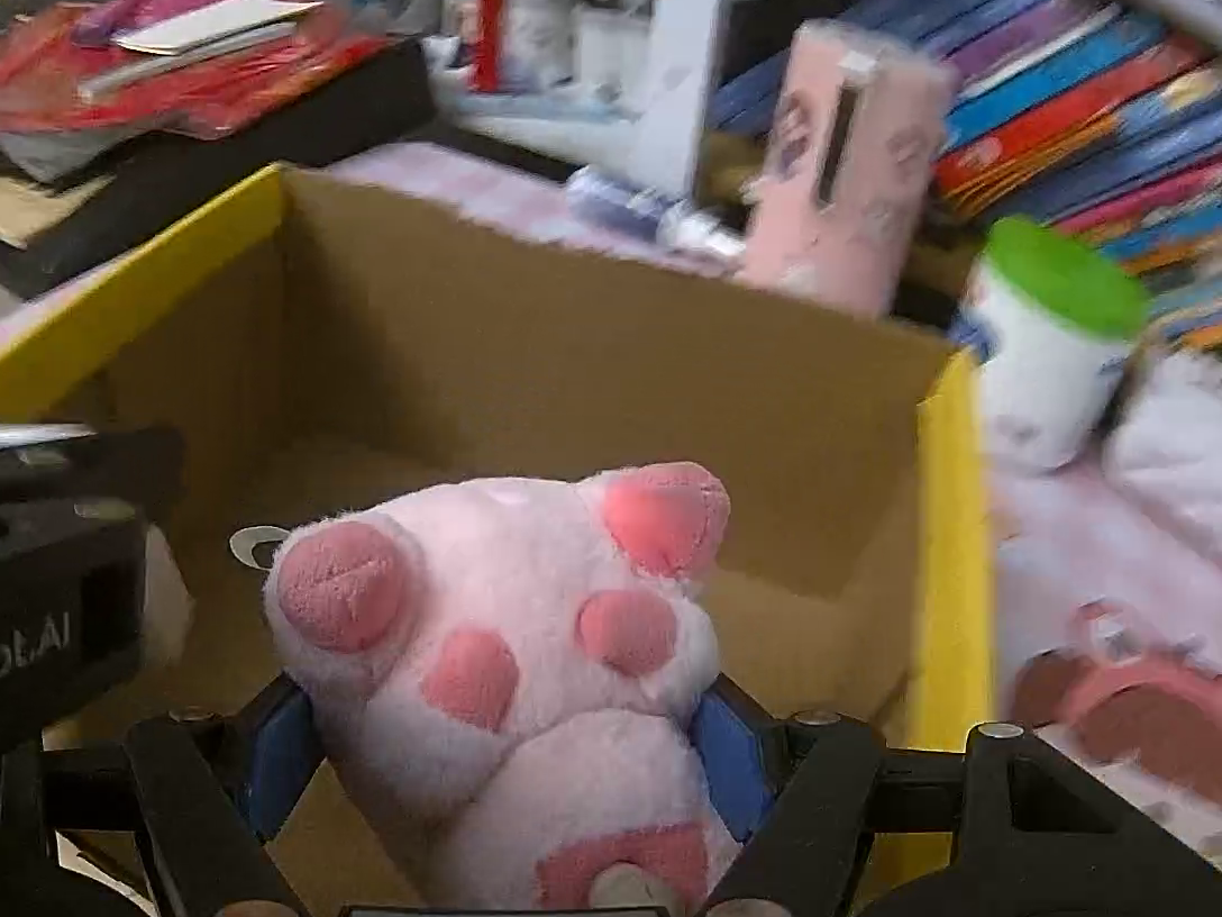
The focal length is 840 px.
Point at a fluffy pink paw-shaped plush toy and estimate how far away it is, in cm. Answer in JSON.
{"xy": [502, 652], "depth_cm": 11.7}
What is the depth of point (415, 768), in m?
0.112
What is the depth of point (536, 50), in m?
0.687
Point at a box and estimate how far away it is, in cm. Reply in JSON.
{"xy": [339, 347], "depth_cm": 31.1}
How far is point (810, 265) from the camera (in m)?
0.390
